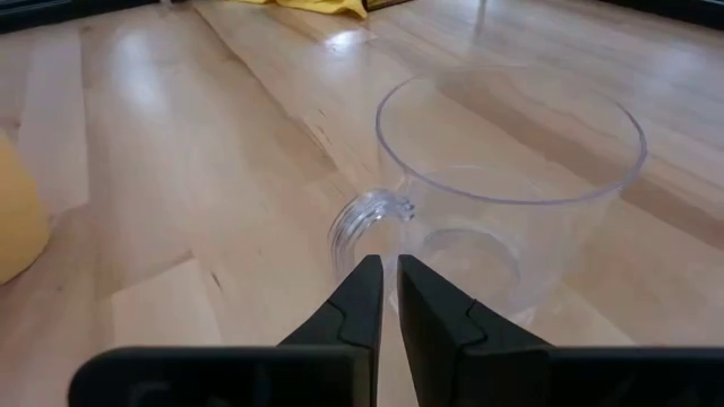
<question>If you push the cup sideways from its left side, as seen from the camera, does it move toward the gripper or away from the gripper?</question>
<answer>Away from the gripper</answer>
<question>Which half of the frame is the worse place to drop a tool that must not touch the cup, left or right?</question>
<answer>Right</answer>
